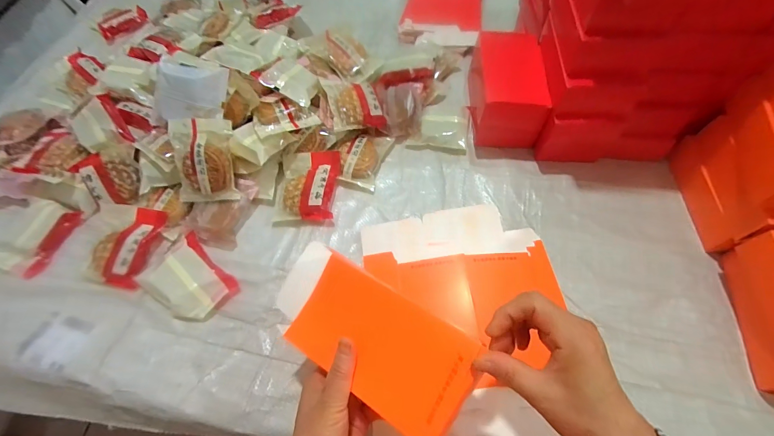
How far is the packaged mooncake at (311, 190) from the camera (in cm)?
55.2
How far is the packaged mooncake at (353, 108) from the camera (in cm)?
57.8
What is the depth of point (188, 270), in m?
0.468
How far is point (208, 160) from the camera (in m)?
0.500
